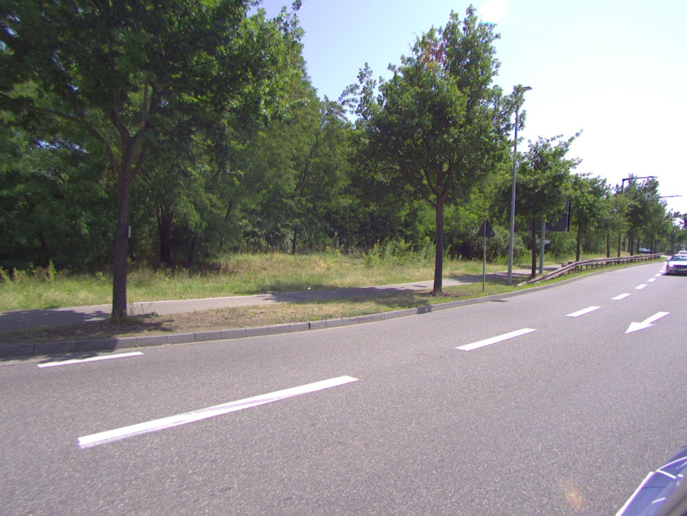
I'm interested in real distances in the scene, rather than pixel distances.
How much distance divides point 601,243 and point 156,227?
203 ft

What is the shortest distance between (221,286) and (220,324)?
585cm

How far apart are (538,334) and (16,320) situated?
10.7 m

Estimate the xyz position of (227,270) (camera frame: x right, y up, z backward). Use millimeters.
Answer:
(-5203, -551, -19280)

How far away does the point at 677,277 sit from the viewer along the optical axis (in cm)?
2677

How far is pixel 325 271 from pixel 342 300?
22.5ft

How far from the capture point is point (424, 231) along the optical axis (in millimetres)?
32848

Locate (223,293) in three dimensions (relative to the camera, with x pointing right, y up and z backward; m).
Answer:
(-3.74, -1.05, -13.45)

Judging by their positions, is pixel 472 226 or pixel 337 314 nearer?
pixel 337 314

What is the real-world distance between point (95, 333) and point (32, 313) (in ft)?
10.5

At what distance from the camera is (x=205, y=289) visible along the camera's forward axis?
546 inches

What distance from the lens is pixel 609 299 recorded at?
51.0ft

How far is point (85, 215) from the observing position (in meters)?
15.3

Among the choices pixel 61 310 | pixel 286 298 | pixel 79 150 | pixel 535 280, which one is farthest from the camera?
pixel 535 280

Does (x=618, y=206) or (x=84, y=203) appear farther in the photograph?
(x=618, y=206)

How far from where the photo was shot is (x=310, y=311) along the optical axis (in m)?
10.3

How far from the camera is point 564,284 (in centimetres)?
2184

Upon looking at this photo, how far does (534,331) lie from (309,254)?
19.3m

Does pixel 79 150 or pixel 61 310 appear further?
pixel 79 150

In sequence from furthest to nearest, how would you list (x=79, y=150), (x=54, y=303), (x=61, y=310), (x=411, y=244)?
(x=411, y=244) → (x=79, y=150) → (x=54, y=303) → (x=61, y=310)

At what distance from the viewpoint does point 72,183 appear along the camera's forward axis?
1487 cm

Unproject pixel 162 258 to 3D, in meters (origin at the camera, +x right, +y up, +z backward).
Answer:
(-8.39, -0.02, -19.88)

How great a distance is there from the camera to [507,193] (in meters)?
23.5
